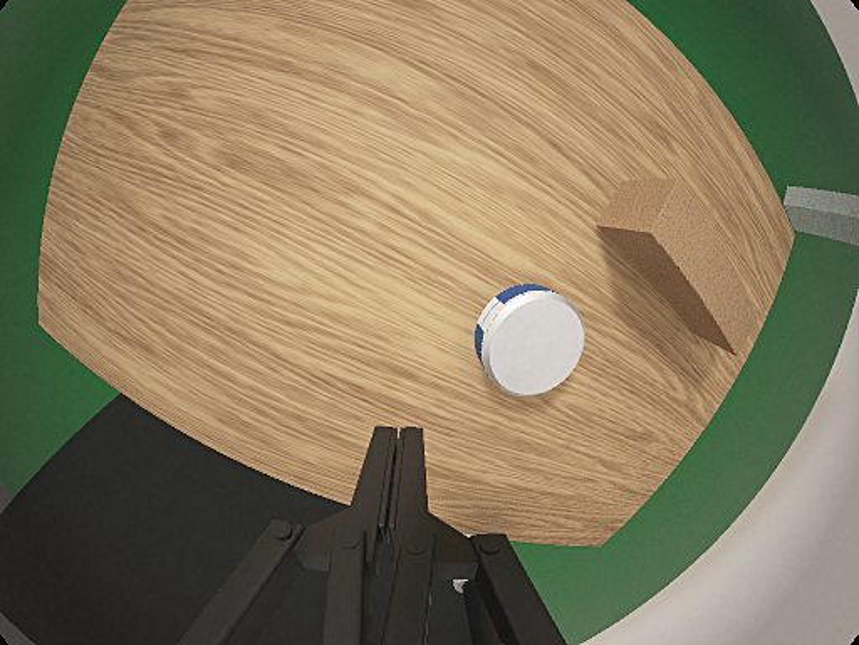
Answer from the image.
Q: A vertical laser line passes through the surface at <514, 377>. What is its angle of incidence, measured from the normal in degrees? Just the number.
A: 0
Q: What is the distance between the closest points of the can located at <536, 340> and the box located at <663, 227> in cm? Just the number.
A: 6.8
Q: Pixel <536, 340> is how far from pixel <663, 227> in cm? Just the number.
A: 12.3
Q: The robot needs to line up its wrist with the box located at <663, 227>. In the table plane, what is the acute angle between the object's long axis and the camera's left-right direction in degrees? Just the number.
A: 33
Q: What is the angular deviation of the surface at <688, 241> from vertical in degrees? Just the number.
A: 90
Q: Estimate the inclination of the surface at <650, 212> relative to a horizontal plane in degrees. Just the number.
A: 89
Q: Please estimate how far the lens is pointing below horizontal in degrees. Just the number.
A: 70
